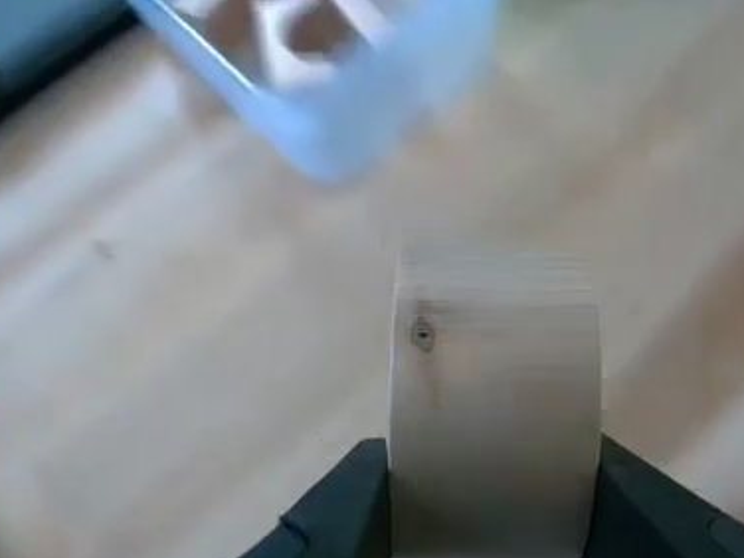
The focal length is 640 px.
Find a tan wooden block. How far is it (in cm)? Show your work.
Location: (493, 410)
Edge pixels: (391, 409), (601, 414)
Apparent size = √((601 − 391)² + (414 − 409)²) = 210 px
Physical size ≈ 3.0 cm
Distance from the camera = focal length × physical size / apparent size = 640 × 3.0 / 210 = 9.1 cm
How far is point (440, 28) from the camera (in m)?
0.268
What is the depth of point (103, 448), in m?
0.261
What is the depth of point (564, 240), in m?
0.265
